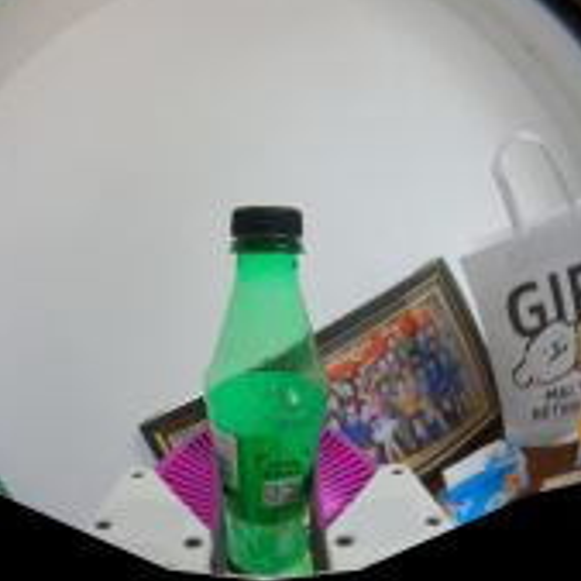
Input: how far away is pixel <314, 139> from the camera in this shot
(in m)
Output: 0.558 metres.
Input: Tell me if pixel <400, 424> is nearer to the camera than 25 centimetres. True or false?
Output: False.
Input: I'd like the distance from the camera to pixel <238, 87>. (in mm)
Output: 559 millimetres.
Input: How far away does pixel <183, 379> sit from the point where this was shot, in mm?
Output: 506 millimetres.
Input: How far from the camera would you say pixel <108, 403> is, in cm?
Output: 48.9 centimetres.
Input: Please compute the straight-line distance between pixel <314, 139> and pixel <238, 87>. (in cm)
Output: 22.1 centimetres.
